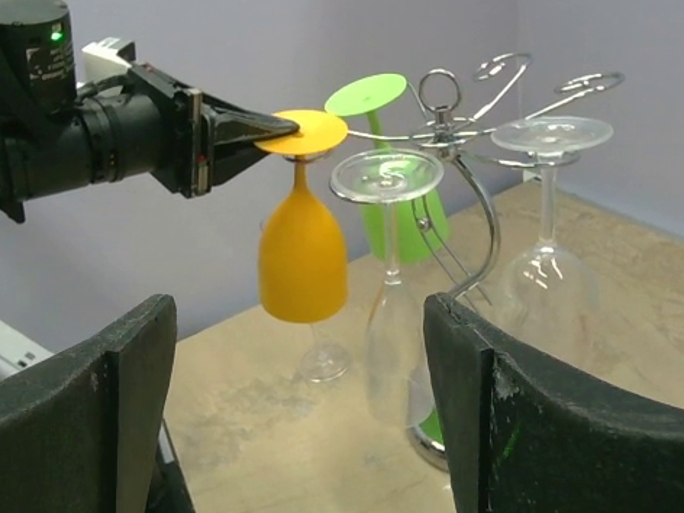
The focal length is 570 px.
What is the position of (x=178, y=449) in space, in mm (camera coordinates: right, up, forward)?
(-189, -224, 651)

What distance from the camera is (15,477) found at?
0.213 feet

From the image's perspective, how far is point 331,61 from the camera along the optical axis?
81.0 cm

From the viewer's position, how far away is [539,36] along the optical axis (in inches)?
35.81

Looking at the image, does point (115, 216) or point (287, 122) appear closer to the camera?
point (287, 122)

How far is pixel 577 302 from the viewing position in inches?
15.50

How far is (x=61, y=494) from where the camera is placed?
0.255 feet

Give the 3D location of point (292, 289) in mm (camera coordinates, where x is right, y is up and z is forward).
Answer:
(-41, -26, 465)

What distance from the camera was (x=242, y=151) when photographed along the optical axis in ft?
1.337

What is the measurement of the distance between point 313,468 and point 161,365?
0.505 meters

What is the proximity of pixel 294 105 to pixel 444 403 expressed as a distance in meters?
0.731

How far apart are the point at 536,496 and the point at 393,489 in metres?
0.517

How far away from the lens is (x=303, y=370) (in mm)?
721

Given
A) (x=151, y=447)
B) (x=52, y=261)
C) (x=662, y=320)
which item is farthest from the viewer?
(x=52, y=261)

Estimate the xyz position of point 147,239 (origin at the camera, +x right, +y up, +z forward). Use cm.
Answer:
(-27.6, 2.4, 79.0)

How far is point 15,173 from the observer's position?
0.323 metres

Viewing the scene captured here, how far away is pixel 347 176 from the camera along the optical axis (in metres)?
0.365

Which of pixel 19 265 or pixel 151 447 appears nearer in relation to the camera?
pixel 151 447

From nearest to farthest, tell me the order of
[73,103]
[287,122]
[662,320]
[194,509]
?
[73,103], [287,122], [194,509], [662,320]

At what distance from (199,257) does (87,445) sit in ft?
2.534

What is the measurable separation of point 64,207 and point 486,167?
0.691 meters

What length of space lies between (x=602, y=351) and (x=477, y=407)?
616 millimetres

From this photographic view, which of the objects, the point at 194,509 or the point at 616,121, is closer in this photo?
the point at 194,509
